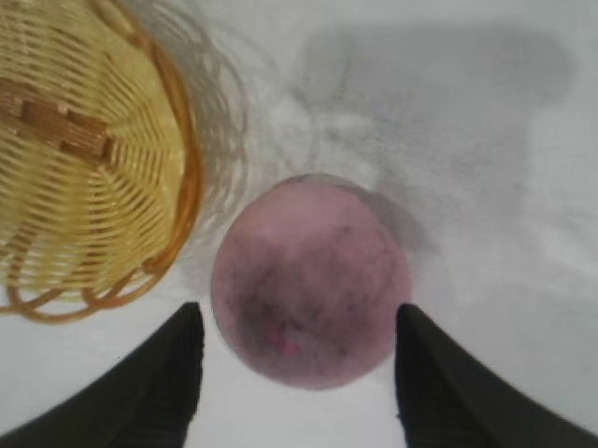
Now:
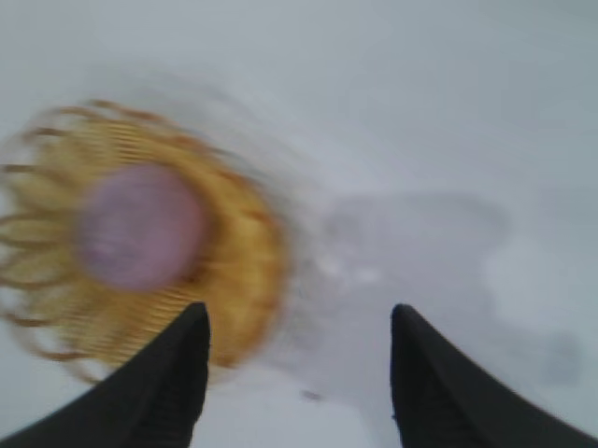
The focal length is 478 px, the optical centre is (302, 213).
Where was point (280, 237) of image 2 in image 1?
[207, 93]
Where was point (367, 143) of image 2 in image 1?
out of view
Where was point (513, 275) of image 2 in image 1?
[543, 106]
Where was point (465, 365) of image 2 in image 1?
on the gripper
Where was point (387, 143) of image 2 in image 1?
out of view
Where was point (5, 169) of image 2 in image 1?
out of view
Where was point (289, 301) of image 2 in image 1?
[232, 180]
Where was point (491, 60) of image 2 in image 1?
out of view
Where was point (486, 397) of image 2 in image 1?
on the gripper
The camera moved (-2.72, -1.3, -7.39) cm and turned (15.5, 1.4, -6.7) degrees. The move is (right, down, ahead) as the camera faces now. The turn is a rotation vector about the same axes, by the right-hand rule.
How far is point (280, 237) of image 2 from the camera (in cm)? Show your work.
In image 1: (207, 93)
Lens distortion: small
Corrected for the turn = (207, 93) rotated by (-15.5, -1.4, 6.7) degrees = (205, 214)
Shift in x = 205 - 280 = -75 px
Pixels from centre = 205 - 302 = -97 px
Depth = (focal length * move right - pixels from centre * move ahead) / shift = (478 * (-2.72) - (-97) * (-7.39)) / (-75) = (-1300.16 - 716.83) / (-75) = -2016.99 / (-75) = 26.9 cm
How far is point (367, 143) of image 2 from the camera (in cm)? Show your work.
In image 1: out of view, so can't triangulate
Depth ≈ 26.9 cm
